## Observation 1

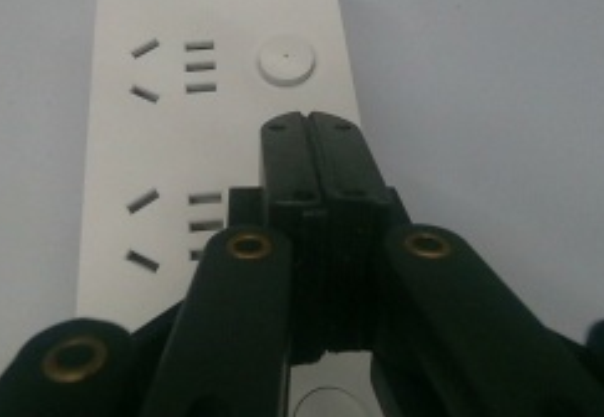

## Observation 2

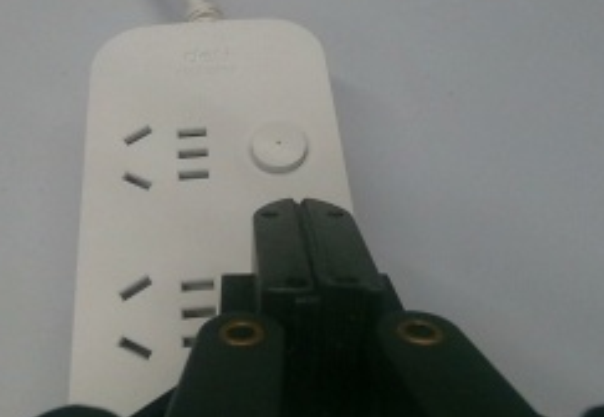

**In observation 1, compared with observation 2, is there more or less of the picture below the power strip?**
more

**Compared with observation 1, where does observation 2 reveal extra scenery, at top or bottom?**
top

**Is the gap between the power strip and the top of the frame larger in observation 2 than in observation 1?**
yes

